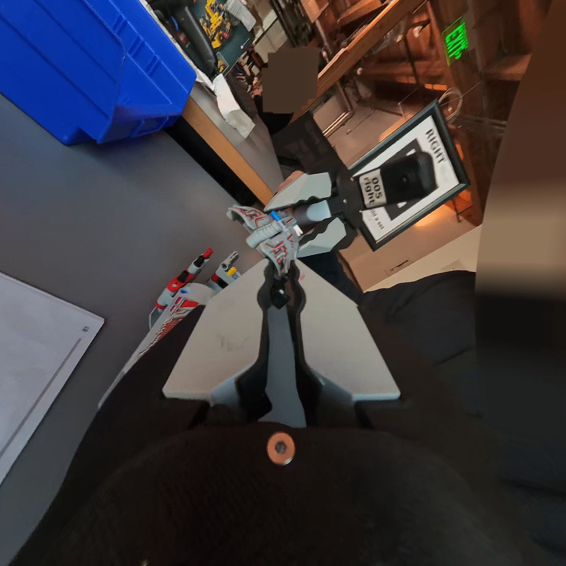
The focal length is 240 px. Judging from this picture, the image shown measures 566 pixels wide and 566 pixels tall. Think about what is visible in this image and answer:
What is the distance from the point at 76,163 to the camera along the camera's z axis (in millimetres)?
206

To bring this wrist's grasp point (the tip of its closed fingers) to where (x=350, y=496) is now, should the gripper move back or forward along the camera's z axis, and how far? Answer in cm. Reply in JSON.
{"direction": "back", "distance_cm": 10.9}

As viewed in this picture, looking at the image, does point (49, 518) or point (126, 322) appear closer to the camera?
point (49, 518)

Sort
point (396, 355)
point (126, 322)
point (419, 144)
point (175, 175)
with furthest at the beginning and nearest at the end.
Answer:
point (419, 144) > point (175, 175) > point (126, 322) > point (396, 355)

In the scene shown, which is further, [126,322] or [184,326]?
[126,322]

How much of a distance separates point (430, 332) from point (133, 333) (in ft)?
1.113

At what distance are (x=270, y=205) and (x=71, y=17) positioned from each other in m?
0.173

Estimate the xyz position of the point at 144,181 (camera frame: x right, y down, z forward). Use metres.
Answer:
(-0.158, -0.117, 0.272)

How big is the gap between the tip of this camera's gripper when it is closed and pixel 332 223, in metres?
0.117

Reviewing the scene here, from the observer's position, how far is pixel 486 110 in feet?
11.298

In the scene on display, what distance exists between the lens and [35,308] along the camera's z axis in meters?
0.128

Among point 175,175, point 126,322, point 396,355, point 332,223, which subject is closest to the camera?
point 396,355

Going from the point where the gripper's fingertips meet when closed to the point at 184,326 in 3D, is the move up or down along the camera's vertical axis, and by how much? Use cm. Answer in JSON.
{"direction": "down", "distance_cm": 3.1}

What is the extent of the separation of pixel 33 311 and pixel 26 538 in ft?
0.315

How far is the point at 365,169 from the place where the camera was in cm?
63.1

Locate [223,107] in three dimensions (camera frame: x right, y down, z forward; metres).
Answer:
(-0.121, -0.354, 0.479)

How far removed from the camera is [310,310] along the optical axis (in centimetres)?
9.3

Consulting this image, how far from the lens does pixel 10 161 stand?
0.161 metres

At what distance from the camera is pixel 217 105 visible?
51.3 cm

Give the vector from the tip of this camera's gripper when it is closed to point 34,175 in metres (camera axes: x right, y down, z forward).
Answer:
(-0.177, -0.062, 0.017)

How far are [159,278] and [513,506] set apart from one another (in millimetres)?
365

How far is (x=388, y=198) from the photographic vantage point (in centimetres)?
27.1

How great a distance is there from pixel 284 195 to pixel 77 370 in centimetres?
18.3

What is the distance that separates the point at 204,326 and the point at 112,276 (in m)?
0.133

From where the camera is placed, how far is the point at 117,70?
0.170 meters

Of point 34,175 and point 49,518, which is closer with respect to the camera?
point 49,518

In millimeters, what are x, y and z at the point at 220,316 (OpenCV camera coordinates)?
(-23, 13, 90)
